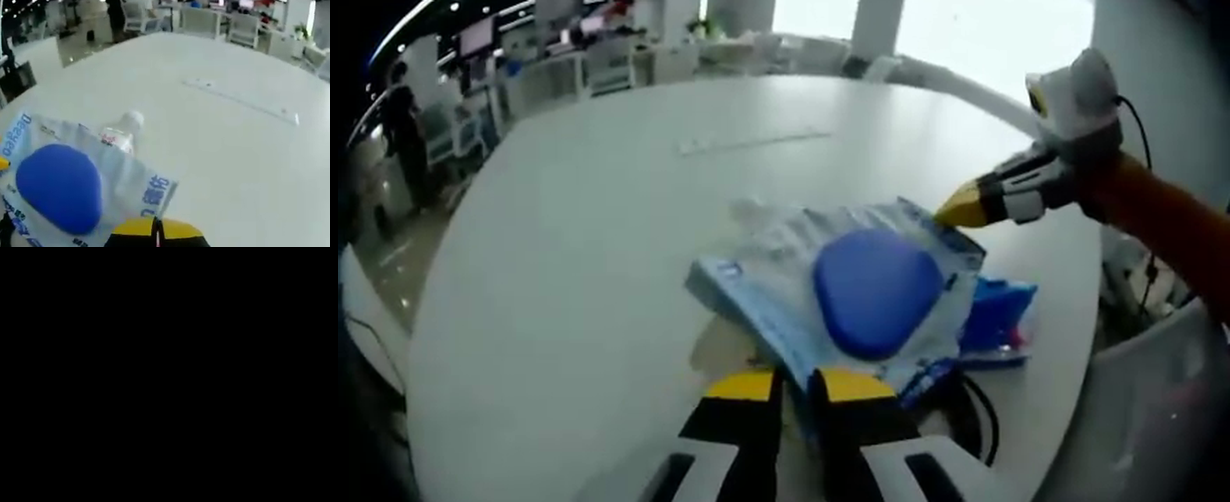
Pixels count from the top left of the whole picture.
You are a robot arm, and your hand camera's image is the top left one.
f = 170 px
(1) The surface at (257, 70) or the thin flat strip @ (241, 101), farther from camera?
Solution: The surface at (257, 70)
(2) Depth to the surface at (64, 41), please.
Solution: 418 centimeters
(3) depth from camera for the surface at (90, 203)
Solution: 12 centimeters
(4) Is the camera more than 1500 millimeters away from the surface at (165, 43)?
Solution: No
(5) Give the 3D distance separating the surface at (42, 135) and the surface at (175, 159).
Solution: 18 centimeters
